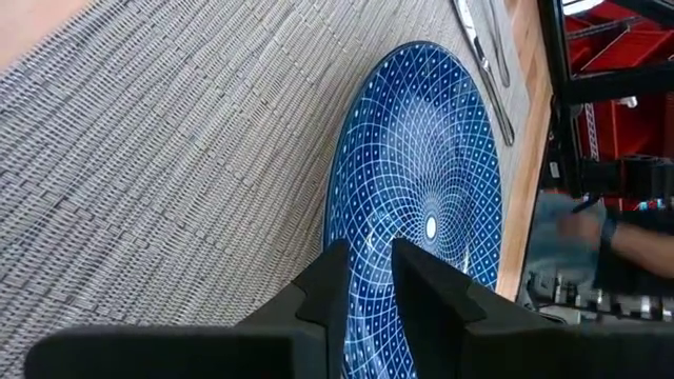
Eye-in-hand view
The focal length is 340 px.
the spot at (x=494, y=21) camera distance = 34.8 centimetres.
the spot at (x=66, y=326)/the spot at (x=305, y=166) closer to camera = The spot at (x=66, y=326).
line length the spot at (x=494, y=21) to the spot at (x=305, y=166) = 30.6 centimetres.
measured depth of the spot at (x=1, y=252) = 8.1 centimetres.
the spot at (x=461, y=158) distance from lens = 26.1 centimetres.
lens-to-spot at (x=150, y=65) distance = 10.6 centimetres.
